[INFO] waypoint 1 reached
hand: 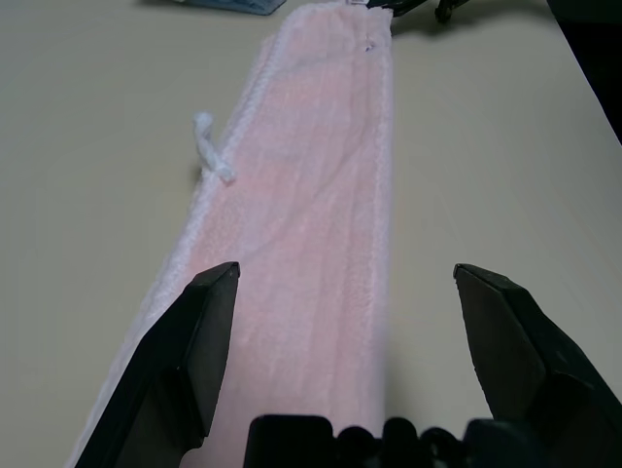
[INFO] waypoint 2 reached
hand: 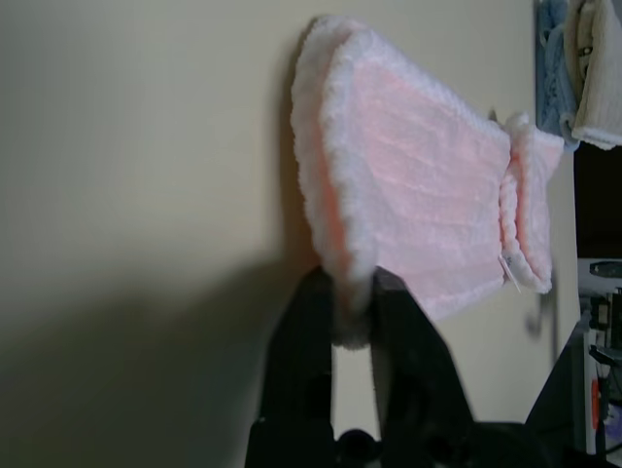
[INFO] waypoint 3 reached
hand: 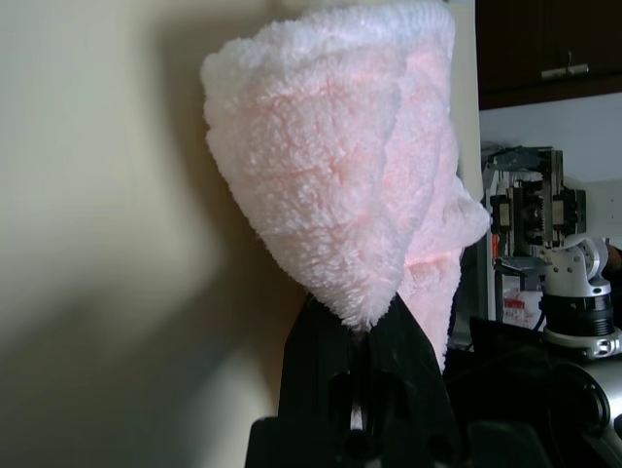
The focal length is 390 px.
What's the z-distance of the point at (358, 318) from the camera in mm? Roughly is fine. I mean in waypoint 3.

89 millimeters

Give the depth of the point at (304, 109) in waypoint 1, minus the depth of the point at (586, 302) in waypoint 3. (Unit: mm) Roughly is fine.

-102 millimeters

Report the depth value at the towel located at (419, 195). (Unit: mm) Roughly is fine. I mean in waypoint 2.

160 millimeters

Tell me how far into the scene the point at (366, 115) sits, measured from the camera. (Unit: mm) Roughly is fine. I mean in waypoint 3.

87 millimeters

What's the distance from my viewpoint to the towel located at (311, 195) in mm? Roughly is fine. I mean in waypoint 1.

234 millimeters

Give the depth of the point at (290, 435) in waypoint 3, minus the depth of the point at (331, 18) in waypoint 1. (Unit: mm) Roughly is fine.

-319 millimeters

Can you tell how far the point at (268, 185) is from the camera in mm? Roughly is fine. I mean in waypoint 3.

85 millimeters

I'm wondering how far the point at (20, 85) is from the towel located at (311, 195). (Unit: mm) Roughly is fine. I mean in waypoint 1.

292 millimeters

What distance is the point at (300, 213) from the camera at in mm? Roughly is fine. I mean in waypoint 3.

84 millimeters

